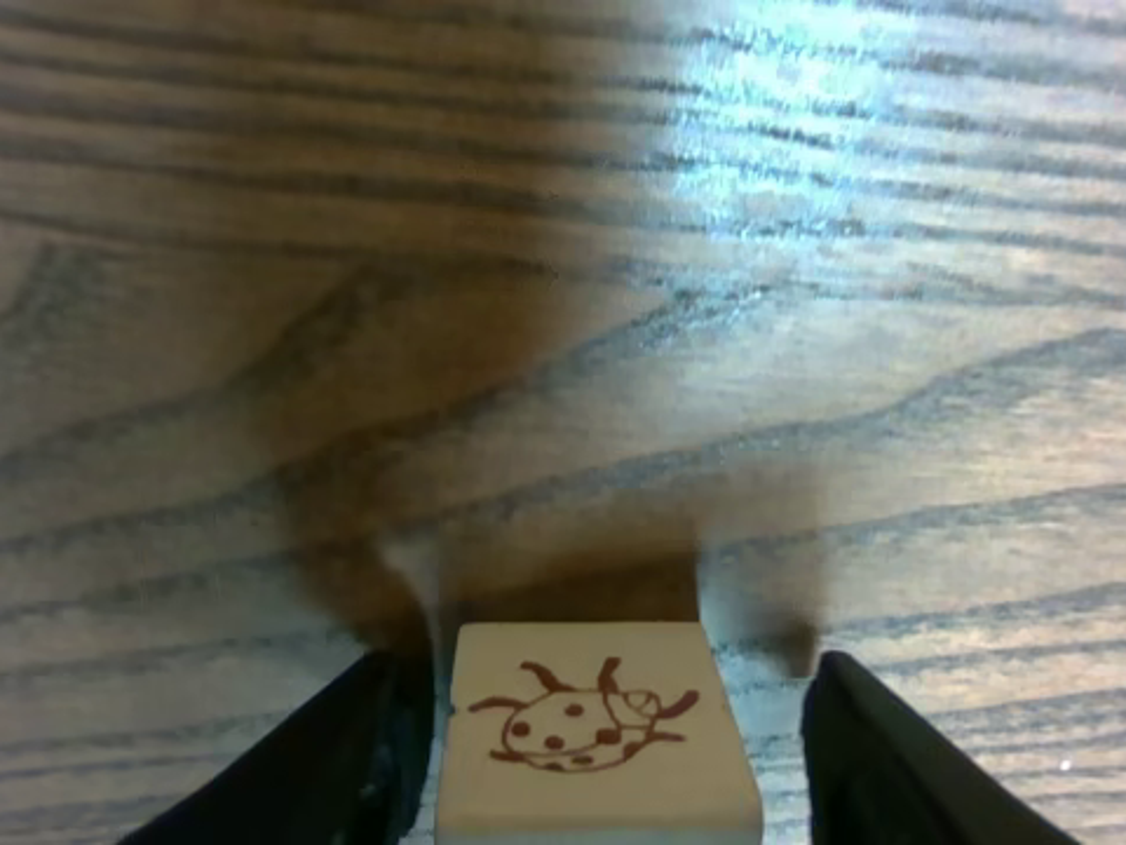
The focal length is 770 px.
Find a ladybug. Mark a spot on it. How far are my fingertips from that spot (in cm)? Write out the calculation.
Where the fingertips would meet: at (584, 694), depth ≈ 9.5 cm
Ladybug: at (575, 731), depth ≈ 7.8 cm
Ahead = object depth - fingertip depth = 7.8 - 9.5 = -1.7 cm
Right of the fingertips ≈ -0.1 cm
Down from the fingertips ≈ -0.2 cm
Total distance = √(ahead² + right² + down²) = √((-1.7)² + (-0.1)² + (-0.2)²) = 1.7 cm
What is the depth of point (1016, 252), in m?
0.08
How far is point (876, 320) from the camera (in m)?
0.08
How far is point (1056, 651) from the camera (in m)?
0.10
